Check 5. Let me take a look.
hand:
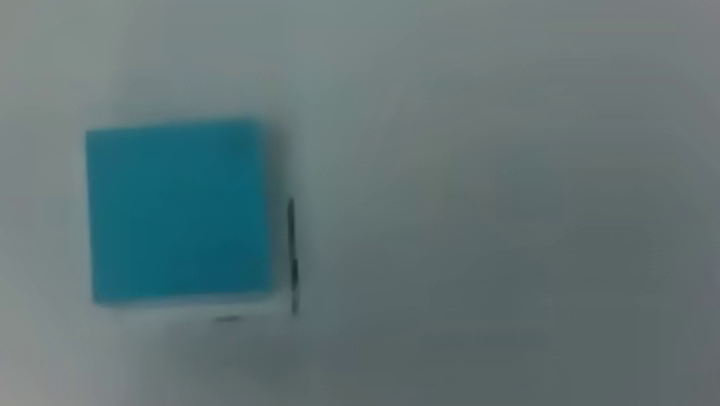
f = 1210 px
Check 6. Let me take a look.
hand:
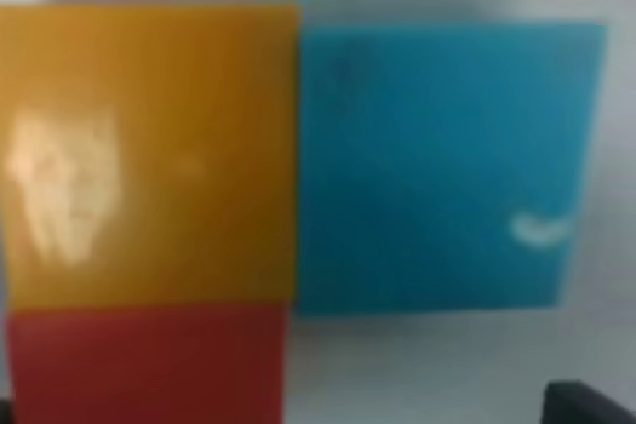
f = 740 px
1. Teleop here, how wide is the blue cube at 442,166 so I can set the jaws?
About 41 millimeters across.
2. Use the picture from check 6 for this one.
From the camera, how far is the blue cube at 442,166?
I'd say 103 millimeters.
